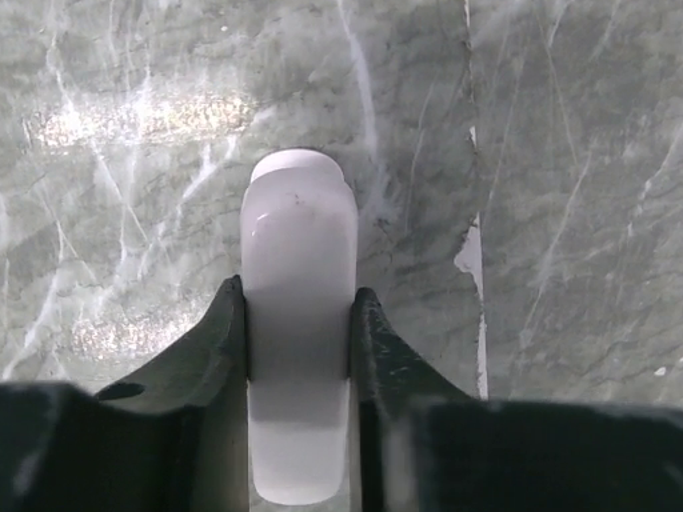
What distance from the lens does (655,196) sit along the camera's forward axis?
18.3cm

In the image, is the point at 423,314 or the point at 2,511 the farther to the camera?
the point at 423,314

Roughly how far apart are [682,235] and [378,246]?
110 millimetres

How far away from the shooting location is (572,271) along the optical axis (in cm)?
18.8

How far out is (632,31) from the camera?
0.547 feet

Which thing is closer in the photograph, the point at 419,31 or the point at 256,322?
the point at 256,322

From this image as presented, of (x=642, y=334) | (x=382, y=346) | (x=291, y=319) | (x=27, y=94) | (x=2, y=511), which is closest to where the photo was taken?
(x=2, y=511)

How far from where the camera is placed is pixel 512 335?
0.632ft

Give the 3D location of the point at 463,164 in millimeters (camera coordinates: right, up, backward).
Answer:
(41, 31, -174)

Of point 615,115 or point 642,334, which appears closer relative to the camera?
point 615,115

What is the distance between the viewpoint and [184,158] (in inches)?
6.53

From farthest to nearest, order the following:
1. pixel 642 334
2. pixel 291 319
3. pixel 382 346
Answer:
pixel 642 334 → pixel 291 319 → pixel 382 346

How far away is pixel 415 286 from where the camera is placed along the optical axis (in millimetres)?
184

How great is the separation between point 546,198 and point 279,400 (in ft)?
0.370

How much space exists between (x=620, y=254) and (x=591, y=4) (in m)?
0.086

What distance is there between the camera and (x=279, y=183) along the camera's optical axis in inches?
4.70

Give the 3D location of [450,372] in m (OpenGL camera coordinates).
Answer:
(0.040, -0.043, -0.195)

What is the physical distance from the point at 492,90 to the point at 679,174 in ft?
0.244

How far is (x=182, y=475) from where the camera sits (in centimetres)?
5.5

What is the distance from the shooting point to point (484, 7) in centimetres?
16.1

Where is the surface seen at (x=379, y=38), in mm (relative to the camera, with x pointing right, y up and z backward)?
(12, 68, -161)

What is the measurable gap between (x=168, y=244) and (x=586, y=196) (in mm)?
144

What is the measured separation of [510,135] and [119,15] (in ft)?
0.424
